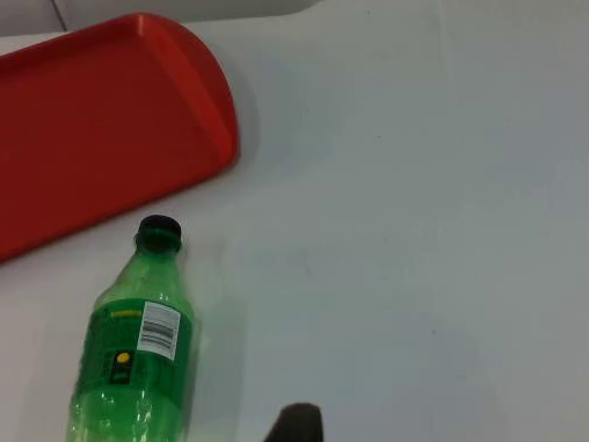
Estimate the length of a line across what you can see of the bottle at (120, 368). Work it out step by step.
Physical size ≈ 5.9 cm
Edge pixels: (81, 361), (185, 381)
Size in the image = √((185 − 81)² + (381 − 361)²) = 106 px
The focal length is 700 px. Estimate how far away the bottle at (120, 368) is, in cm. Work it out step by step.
Depth = focal length × physical size / size in the image = 700 × 5.9 / 106 = 39.0 cm
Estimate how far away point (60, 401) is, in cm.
45.1
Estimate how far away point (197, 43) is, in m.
0.641
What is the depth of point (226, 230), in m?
0.535
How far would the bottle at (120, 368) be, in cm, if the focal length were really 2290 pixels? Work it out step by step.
Depth = focal length × physical size / size in the image = 2290 × 5.9 / 106 = 127.5 cm
